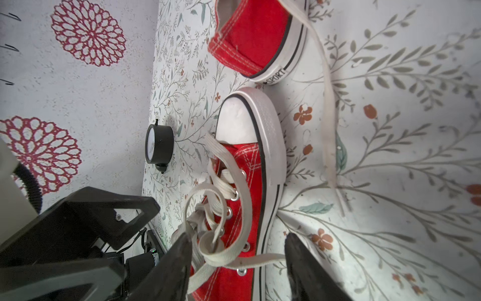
Does the white shoelace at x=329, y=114 appear to the left or to the right of the shoe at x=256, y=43 in the frame?
right
quick one: does the small black round clock move right or left to get to the white shoelace?
right
As the frame is displayed, does the shoe sit down or up from the small black round clock?
up
For the small black round clock to reach the white shoelace, which depth direction relative to the camera is needed: farther or closer?
closer
Seen from the camera, does the shoe appear farther or closer than the small black round clock?
closer
To place the shoe at the white shoelace, would a person move it down or up in the picture?
down
